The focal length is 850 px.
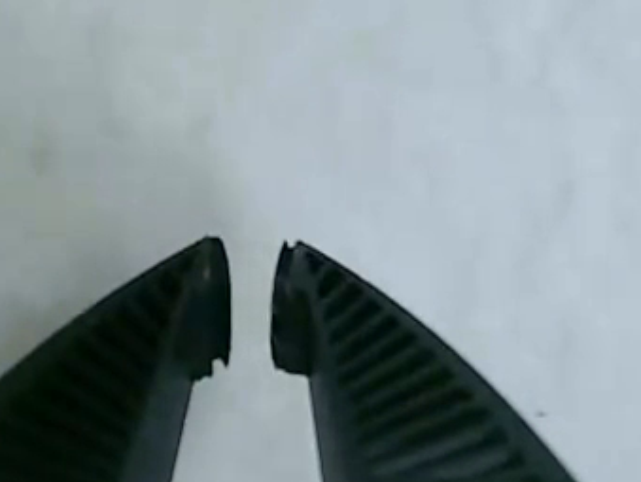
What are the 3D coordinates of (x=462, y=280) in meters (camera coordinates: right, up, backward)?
(0.028, -0.008, -0.171)

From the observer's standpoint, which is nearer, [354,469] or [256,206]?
[354,469]

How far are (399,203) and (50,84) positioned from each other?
6.9cm

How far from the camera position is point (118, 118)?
0.15 metres

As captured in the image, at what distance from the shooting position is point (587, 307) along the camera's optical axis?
179mm

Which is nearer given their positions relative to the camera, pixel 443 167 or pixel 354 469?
pixel 354 469

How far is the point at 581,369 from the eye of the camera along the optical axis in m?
0.18

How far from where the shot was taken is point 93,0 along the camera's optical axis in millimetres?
149

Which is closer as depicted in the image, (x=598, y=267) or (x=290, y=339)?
(x=290, y=339)

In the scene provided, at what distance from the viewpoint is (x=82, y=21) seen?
14.9 cm

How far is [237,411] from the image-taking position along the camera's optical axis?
157mm

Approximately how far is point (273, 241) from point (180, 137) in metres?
0.03

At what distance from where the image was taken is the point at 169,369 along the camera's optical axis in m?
0.11

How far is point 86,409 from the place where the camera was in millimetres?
100

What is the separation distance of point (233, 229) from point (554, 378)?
73 millimetres

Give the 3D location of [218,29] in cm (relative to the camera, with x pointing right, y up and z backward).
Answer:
(-1.9, 3.9, -15.5)

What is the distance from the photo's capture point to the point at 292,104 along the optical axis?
0.16m

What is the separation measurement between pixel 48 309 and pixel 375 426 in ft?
0.24

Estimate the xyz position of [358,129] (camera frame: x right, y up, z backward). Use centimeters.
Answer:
(0.7, 2.2, -16.3)

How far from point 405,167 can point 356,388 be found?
2.77 inches
